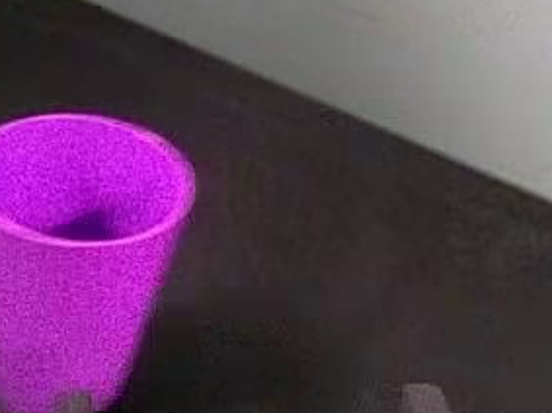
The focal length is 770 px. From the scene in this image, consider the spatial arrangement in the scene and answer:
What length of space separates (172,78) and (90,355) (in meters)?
0.246

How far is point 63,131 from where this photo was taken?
0.238 meters

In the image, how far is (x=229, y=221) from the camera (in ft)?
1.176

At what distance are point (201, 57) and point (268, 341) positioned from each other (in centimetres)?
22.3

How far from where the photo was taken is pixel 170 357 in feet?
0.945

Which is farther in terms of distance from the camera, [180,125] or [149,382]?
[180,125]

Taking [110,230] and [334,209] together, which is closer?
[110,230]

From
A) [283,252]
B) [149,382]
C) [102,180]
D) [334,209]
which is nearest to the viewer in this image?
[102,180]

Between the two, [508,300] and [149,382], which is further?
[508,300]

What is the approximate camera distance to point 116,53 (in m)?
0.450

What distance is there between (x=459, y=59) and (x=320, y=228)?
40.8 cm

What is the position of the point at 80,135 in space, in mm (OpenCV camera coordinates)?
(-63, -23, 241)

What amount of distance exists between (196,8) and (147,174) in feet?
1.989

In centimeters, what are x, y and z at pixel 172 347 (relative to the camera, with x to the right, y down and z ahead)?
(-3.9, 5.3, 29.2)

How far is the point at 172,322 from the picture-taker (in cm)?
30.2

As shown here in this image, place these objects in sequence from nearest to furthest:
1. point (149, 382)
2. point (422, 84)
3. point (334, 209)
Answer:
point (149, 382) < point (334, 209) < point (422, 84)

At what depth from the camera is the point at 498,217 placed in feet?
1.352

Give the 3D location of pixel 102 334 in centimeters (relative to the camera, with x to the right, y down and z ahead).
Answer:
(-5.0, 3.6, 22.1)

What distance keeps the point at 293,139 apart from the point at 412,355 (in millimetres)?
148

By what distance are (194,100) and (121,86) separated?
4.1 centimetres

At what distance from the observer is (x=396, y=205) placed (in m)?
0.399

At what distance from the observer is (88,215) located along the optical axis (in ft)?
0.847

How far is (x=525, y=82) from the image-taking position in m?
0.706
